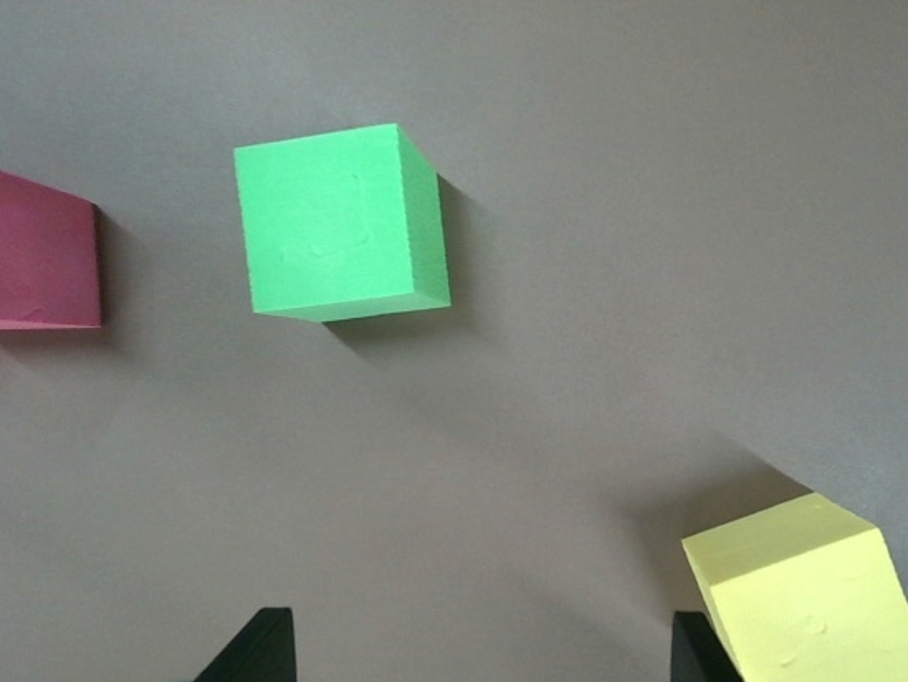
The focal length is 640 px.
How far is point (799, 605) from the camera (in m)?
0.224
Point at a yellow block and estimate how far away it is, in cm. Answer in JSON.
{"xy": [799, 583], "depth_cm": 22.4}
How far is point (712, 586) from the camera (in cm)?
22.8
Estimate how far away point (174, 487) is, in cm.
30.5
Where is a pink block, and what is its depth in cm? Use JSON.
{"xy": [42, 227], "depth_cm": 27.0}
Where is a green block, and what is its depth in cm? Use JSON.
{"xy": [339, 206], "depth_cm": 22.8}
